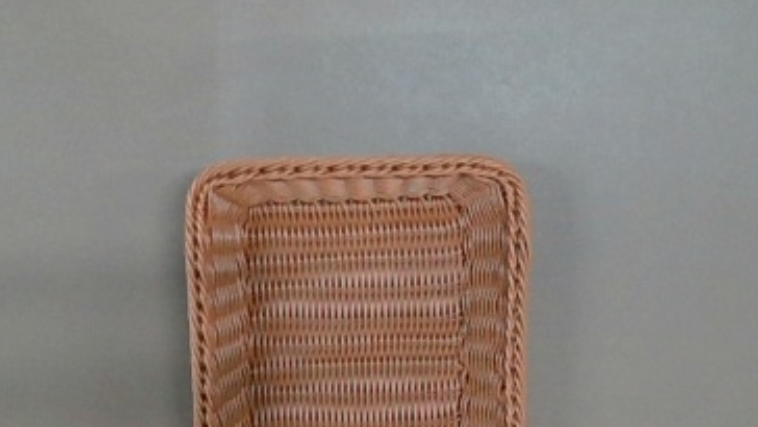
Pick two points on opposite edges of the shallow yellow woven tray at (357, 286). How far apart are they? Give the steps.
Actual span ≈ 24.2 cm
Opposite edges: (194, 383), (523, 378)
Apparent span = √((523 - 194)² + (383 - 378)²) = 329 px
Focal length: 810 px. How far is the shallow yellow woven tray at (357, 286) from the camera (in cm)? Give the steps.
Distance = focal length × actual span / apparent span = 810 × 24.2 / 329 = 59.6 cm
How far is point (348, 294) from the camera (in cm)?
63.6
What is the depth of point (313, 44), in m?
0.61
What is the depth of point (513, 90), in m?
0.62
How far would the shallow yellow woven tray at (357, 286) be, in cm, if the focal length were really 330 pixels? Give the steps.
Distance = focal length × actual span / apparent span = 330 × 24.2 / 329 = 24.3 cm
